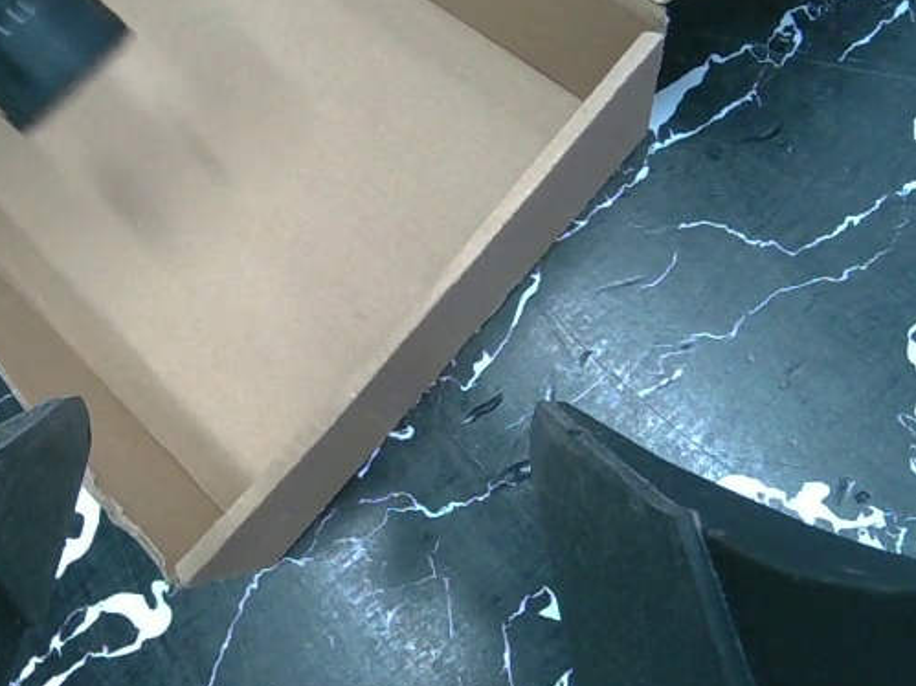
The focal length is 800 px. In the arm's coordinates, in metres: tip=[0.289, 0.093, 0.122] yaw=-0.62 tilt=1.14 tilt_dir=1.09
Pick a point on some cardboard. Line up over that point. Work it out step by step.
Cardboard: at (221, 259)
Going straight down, the gripper lands at: (412, 460)
Error right in the image: about -0.066 m
Error up in the image: about 0.071 m
Image right, in the arm's axes = (cos(yaw), sin(yaw)) = (cos(-0.62), sin(-0.62)) = (0.814, -0.581)
Image up, in the arm's axes = (-sin(yaw), cos(yaw)) = (0.581, 0.814)
Move = error right * image right + error up * image up = -0.066 * (0.814, -0.581) + 0.071 * (0.581, 0.814) = (-0.012, 0.096) m
New position = tip + move = (0.289, 0.093) + (-0.012, 0.096) = (0.277, 0.189) m
Length of the move = sqrt((-0.012)^2 + 0.096^2) = 0.097 m
Lined up before the move (within 0.02 m)? 0.097 >= 0.02, so no
